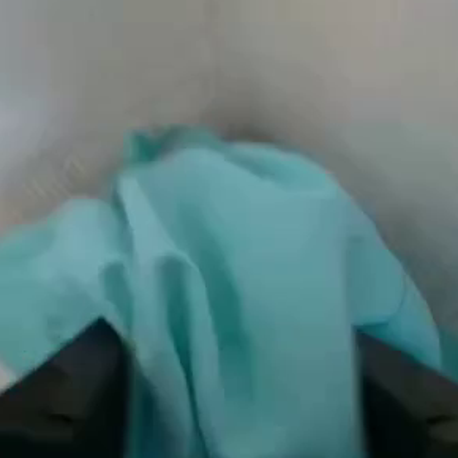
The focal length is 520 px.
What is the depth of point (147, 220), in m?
0.088
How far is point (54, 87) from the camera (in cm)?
18.4
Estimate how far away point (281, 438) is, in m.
0.076
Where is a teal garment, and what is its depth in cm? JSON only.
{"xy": [239, 326], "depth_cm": 8.3}
